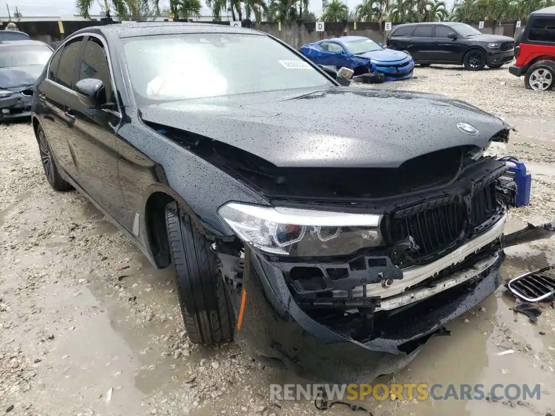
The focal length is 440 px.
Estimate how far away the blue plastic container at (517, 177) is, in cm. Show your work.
Endpoints: (509, 156), (527, 205)
Actual size ≈ 32.3 cm
Size in pixels = sqrt((527 - 509)^2 + (205 - 156)^2) = 52 px
Depth = focal length * actual size / size in pixels = 440 * 32.3 / 52 = 273.3 cm
